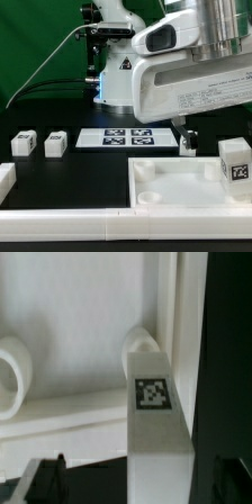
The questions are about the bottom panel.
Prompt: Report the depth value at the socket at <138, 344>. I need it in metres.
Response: 0.150 meters

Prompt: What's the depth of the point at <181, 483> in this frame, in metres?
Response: 0.085 meters

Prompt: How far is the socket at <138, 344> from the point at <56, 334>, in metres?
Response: 0.072 meters

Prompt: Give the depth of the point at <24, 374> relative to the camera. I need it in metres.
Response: 0.140 meters

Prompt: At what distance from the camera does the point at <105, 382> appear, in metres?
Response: 0.175 meters

